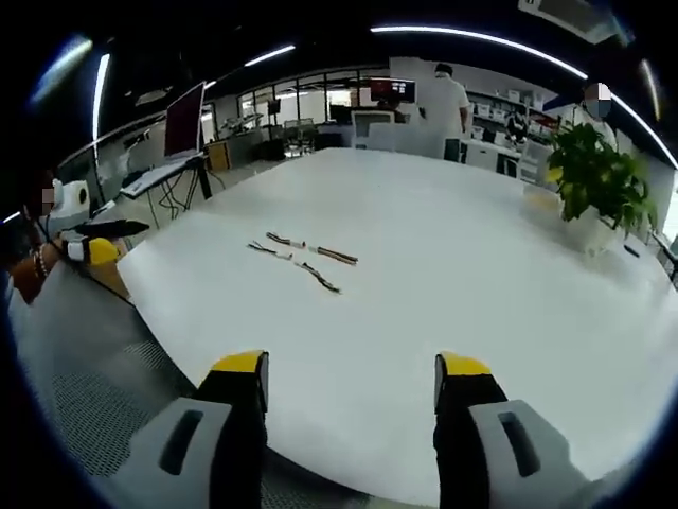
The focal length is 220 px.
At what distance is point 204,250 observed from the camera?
1.207 feet

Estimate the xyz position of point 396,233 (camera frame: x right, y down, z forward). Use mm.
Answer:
(90, -43, 392)

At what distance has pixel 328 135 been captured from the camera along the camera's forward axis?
166.97 inches

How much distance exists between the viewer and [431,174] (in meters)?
0.736

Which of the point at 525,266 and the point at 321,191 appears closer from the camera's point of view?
the point at 525,266

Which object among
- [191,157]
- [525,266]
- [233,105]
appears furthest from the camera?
[233,105]

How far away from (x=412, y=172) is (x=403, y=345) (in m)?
0.686

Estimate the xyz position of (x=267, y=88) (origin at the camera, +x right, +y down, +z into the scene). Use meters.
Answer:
(-2.156, -4.617, 4.531)

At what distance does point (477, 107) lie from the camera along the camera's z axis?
3744mm

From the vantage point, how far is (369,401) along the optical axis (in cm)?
16.9

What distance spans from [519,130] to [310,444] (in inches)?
218.68

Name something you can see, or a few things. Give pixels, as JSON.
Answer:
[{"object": "potted plant", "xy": [595, 186]}]

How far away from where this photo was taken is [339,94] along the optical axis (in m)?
4.715

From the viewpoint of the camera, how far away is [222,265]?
1.082ft

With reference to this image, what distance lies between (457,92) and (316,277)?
266.5 cm

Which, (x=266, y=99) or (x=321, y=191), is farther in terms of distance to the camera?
(x=266, y=99)

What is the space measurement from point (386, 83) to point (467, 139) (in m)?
1.505

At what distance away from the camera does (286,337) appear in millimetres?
226
